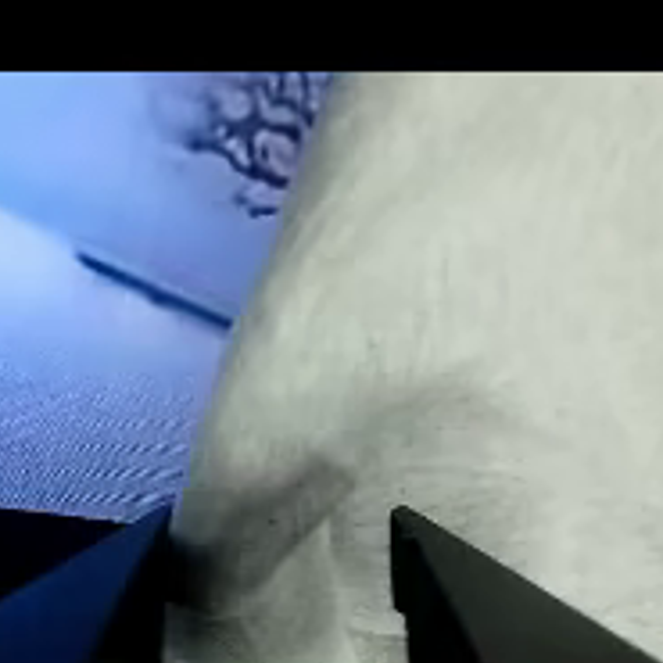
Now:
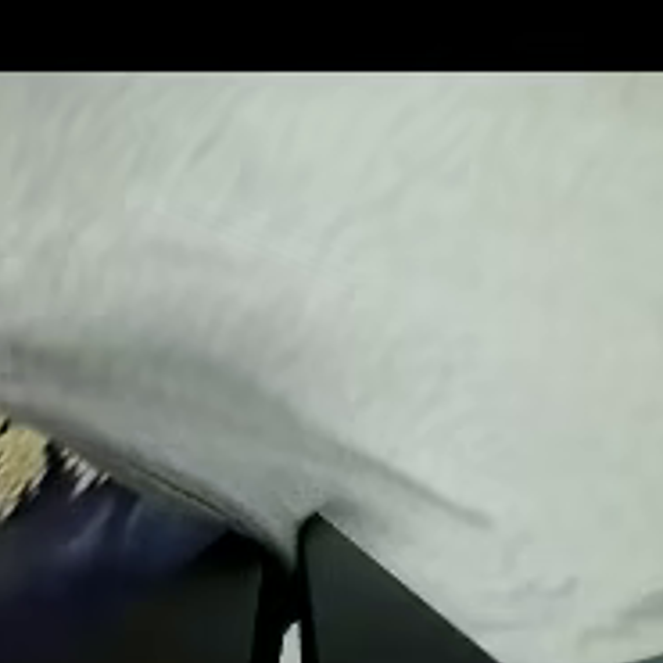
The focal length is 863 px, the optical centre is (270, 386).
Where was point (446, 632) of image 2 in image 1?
on the gripper
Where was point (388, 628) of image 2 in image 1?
on the gripper
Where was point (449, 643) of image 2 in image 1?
on the gripper
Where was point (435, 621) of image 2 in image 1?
on the gripper
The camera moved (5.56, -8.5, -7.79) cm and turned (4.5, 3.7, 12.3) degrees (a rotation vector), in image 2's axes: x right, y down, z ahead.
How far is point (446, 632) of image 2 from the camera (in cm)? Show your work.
Match in image 1: it moves with the camera, so can't triangulate
Estimated depth ~ 11.5 cm
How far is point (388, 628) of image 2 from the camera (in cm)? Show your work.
Match in image 1: it moves with the camera, so can't triangulate
Estimated depth ~ 11.3 cm
